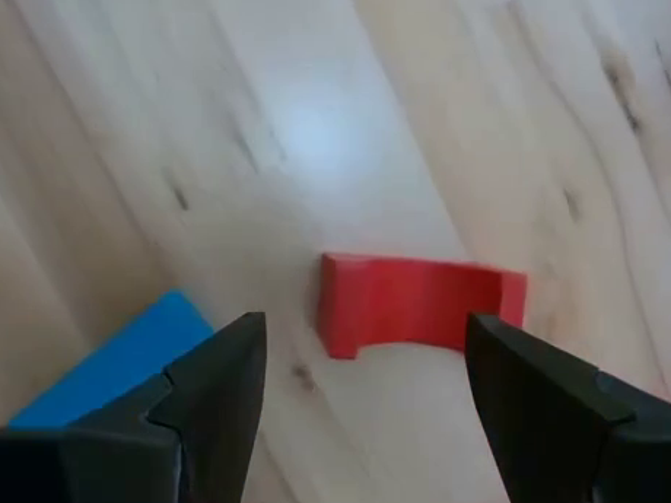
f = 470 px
How far off is the red block at (419, 305) from the spot at (655, 279)? Answer in centimetres. Roughly is fine. Approximately 10 centimeters.
How far from the camera would you say the spot at (318, 194) is? Answer in centimetres. Roughly is fine. Approximately 16 centimeters.
Find the depth of the red block at (419, 305). Answer in centimetres. Roughly is fine. Approximately 16 centimeters.
What distance is the spot at (304, 464) from the camera at? Answer in centimetres. Roughly is fine. Approximately 17 centimeters.
Camera distance of the spot at (124, 489)? Answer in centimetres. Roughly is fine. Approximately 5 centimeters.
Camera distance of the spot at (655, 279)? Answer in centimetres. Roughly is fine. Approximately 19 centimeters.
Guess how far the spot at (489, 289) is from the lens. Answer in centimetres. Roughly is fine. Approximately 15 centimeters.
